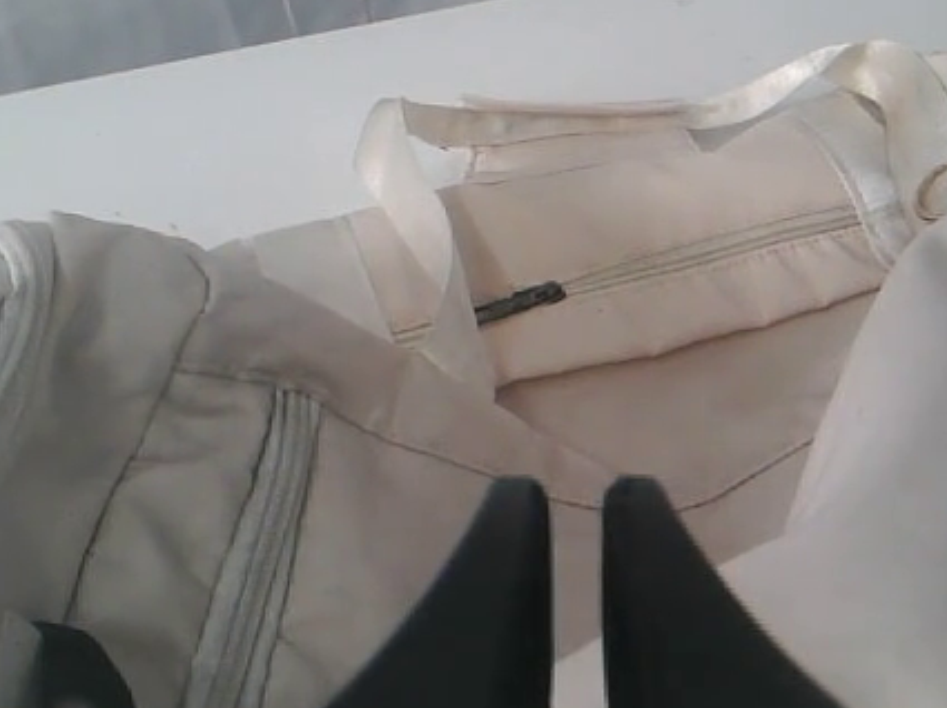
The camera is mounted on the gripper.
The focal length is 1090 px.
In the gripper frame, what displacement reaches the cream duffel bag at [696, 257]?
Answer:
0.055 meters right, 0.086 meters down, 0.327 meters forward.
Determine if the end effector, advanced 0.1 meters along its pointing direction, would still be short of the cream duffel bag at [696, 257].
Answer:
Yes.
